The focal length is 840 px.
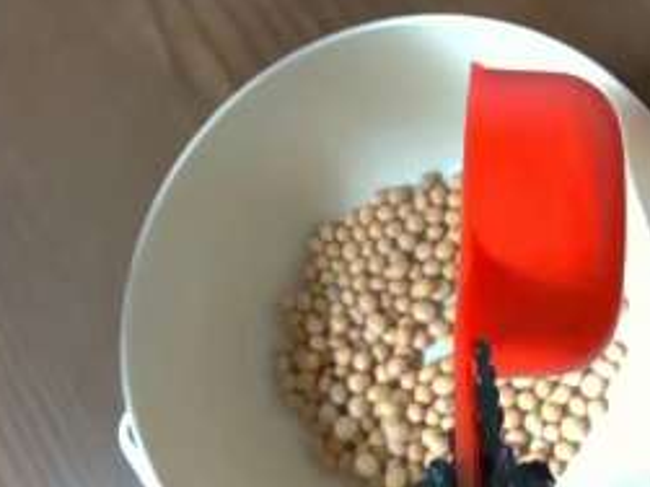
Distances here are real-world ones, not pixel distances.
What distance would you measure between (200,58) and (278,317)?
16.0cm

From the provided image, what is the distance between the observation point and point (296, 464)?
0.906ft

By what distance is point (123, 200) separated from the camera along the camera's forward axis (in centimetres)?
40.3

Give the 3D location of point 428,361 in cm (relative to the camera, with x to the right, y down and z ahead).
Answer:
(3.5, 3.9, 27.4)

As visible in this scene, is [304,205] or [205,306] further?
[304,205]

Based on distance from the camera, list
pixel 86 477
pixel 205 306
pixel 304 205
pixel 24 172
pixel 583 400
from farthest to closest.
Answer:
pixel 24 172 > pixel 86 477 > pixel 304 205 > pixel 205 306 > pixel 583 400

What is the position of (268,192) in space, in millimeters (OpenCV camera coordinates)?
(-17, -17, 286)

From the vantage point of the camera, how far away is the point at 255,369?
0.288m

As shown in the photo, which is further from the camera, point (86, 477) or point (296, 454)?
point (86, 477)

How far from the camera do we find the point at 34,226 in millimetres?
421

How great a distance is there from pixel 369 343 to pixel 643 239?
0.099 meters

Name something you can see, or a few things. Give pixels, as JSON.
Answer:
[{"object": "red scoop", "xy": [539, 229]}]

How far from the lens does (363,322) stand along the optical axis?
0.287 meters

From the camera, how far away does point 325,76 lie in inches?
10.32

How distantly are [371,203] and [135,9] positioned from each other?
0.644 feet

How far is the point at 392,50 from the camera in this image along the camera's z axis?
0.827 ft

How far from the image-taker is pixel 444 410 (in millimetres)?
267

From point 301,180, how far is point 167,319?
6.5 cm
